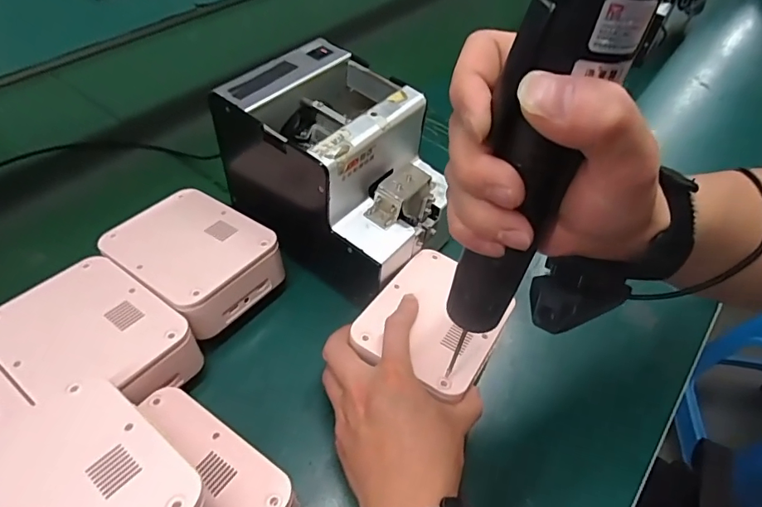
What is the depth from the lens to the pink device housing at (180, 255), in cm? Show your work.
Edges: (147, 209), (255, 305)
Real size across the view ≈ 12.7 cm
Size in pixels = √((255 − 147)² + (305 − 209)²) = 144 px
Focal length ≈ 480 px
Depth = focal length × real size / size in pixels = 480 × 12.7 / 144 = 42.3 cm
